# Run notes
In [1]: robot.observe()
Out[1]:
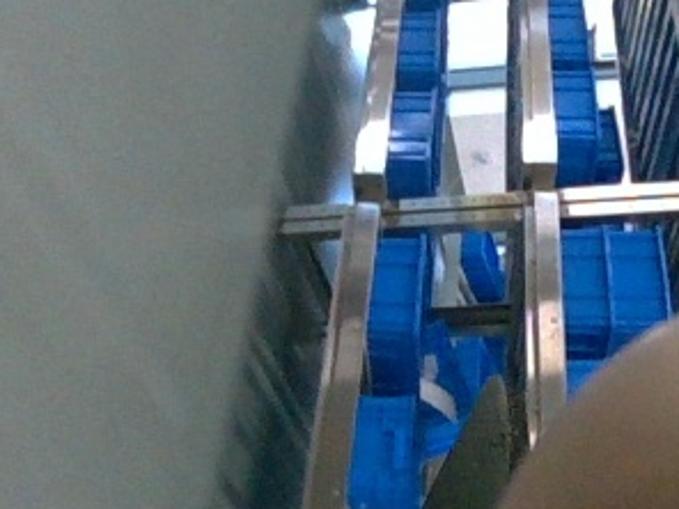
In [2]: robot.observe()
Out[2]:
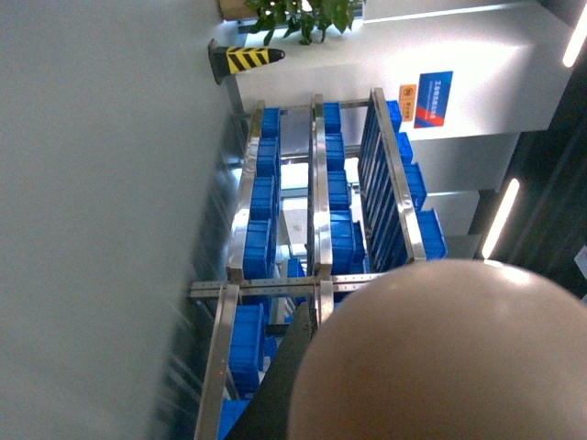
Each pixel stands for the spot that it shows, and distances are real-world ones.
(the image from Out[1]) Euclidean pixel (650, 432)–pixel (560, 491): 1.0 cm
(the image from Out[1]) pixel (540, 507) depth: 8.2 cm
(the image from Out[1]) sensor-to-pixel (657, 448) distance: 7.7 cm
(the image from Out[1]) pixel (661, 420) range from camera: 7.8 cm
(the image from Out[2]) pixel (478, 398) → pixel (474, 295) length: 2.1 cm
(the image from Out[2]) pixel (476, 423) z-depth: 6.3 cm
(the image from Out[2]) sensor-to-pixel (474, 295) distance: 7.7 cm
